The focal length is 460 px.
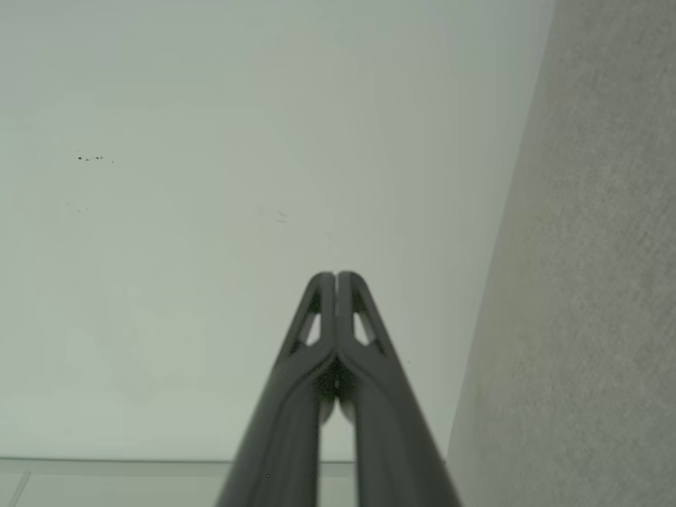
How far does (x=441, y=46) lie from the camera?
50.6 cm

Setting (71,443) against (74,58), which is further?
(71,443)

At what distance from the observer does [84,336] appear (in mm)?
697

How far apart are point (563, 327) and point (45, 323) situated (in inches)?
28.13

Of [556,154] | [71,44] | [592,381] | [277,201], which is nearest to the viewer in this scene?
[592,381]

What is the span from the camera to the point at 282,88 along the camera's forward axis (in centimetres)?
53.2

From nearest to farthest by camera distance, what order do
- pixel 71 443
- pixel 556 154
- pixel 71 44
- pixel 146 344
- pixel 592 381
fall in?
pixel 592 381 → pixel 556 154 → pixel 71 44 → pixel 146 344 → pixel 71 443

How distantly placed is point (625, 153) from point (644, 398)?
0.111m

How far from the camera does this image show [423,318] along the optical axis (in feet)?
2.293

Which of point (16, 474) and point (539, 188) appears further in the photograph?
point (16, 474)

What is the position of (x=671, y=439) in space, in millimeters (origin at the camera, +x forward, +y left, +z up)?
(182, -136, -76)

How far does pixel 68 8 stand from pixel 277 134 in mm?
253

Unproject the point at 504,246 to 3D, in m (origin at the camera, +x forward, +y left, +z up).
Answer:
(0.380, -0.138, 0.005)

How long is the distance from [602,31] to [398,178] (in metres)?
0.366

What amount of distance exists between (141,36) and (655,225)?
1.673 ft

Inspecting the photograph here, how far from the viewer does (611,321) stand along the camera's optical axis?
0.223 m

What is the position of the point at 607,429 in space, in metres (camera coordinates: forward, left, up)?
(0.225, -0.134, -0.088)

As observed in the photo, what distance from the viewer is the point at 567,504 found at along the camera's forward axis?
26.5 centimetres

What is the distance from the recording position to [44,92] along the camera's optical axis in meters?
0.511

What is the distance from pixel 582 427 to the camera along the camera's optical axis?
0.249m

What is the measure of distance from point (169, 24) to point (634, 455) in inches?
21.42

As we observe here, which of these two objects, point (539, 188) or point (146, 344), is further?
point (146, 344)

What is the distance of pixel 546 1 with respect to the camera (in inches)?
18.82
